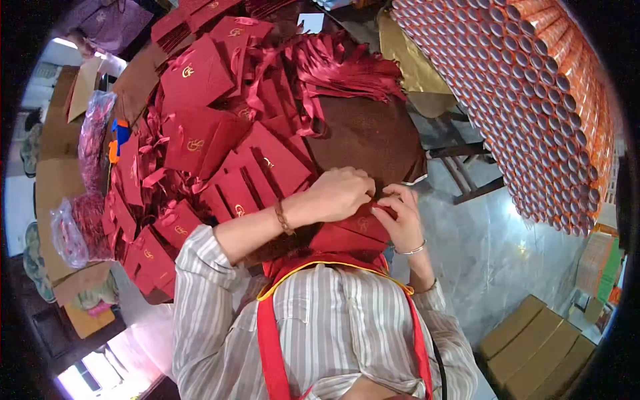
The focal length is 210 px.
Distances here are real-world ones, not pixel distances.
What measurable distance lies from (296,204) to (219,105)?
0.224 meters

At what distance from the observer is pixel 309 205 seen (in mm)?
256

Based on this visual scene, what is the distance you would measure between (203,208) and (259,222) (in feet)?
0.774

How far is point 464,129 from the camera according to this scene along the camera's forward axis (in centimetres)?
83.0

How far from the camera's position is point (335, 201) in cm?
26.3

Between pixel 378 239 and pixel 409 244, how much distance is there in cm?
7.9

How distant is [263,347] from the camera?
0.523 ft

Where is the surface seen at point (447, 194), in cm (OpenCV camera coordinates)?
(60.4, -4.1, 84.5)

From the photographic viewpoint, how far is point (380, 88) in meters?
0.356

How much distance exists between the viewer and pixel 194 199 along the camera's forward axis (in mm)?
390

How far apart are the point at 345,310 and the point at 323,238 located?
0.192 meters

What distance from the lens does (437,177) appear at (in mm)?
835

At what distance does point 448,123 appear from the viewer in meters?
0.859

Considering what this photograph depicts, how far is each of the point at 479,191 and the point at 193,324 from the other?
96.2cm

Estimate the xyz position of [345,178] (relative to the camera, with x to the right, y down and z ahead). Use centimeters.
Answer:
(3.4, -3.3, 27.5)

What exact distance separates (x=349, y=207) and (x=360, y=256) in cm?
16.3

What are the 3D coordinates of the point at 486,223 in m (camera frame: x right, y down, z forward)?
(0.916, 0.113, 0.852)

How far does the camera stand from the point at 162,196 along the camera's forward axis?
1.206 feet
